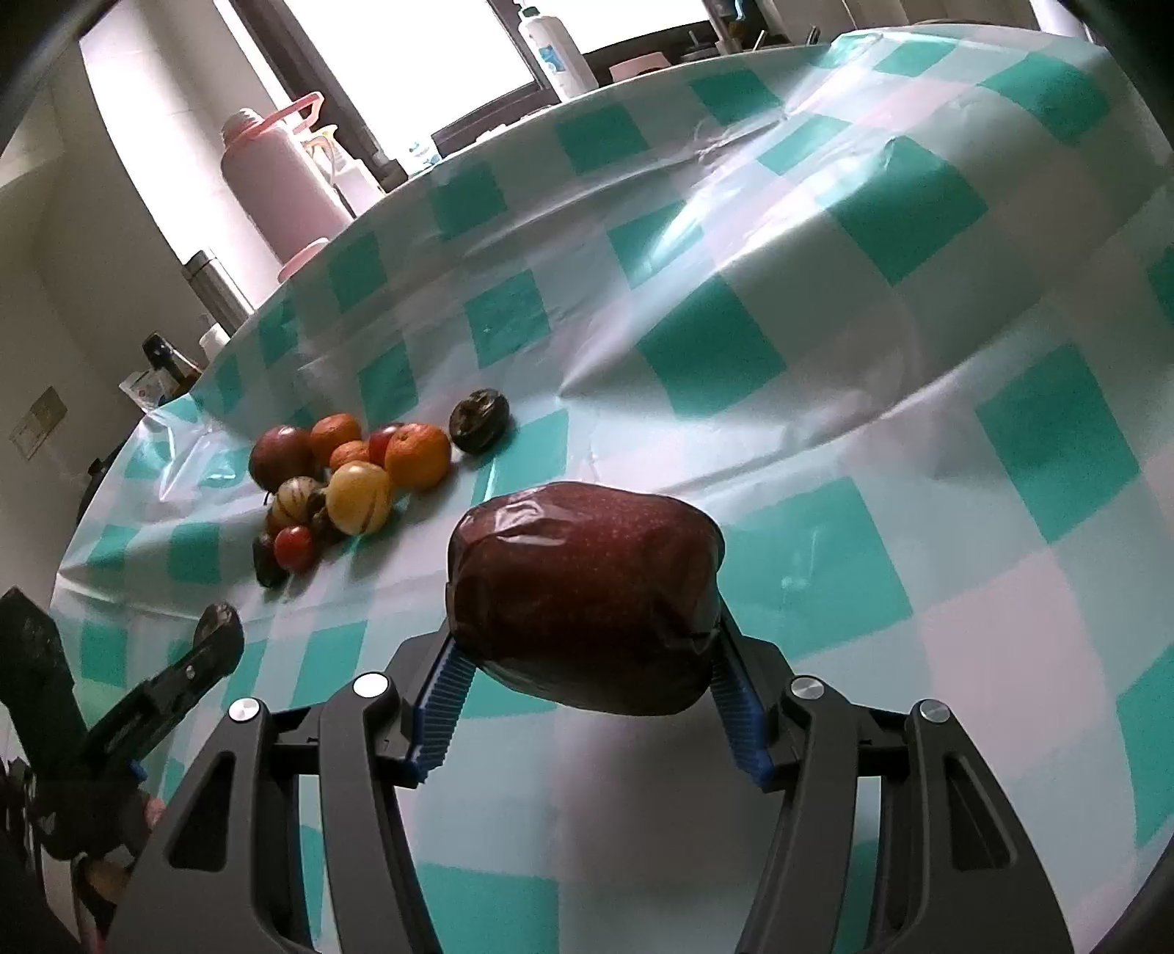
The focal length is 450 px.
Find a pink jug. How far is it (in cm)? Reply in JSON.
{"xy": [266, 166], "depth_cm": 38.2}
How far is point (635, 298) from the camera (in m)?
0.237
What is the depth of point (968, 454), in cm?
11.4
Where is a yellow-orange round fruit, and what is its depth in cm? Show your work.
Location: (417, 461)
Opposite edges: (412, 489), (423, 423)
Size in pixels = sqrt((423 - 412)^2 + (489 - 423)^2) = 67 px
Real size ≈ 3.9 cm
Depth = focal length * real size / size in pixels = 450 * 3.9 / 67 = 26.2 cm
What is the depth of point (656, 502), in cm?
9.7
